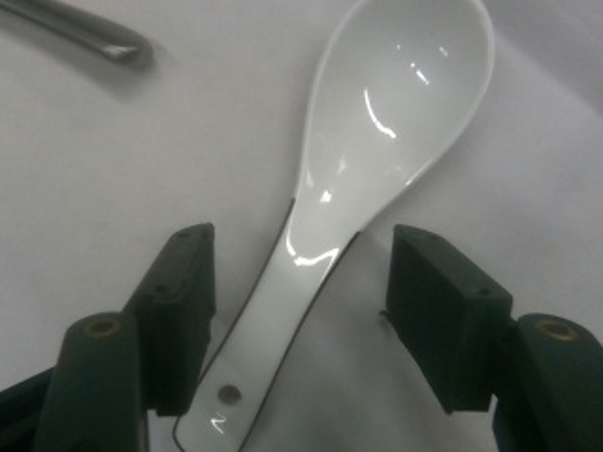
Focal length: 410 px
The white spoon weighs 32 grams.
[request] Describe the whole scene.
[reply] A glossy white spoon with dark edging along its handle lies on a pale surface. Two dark gripper jaws reach in from the lower left and lower right, on either side of the handle. The rounded end of a shiny metal object shows at the top left.
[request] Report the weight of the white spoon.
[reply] The white spoon weighs 32 grams.
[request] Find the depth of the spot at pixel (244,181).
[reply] 0.119 m
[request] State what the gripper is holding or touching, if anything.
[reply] The gripper's jaws are open and don't appear to be holding anything.
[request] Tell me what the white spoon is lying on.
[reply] The white spoon is lying on a pale, whitish surface.
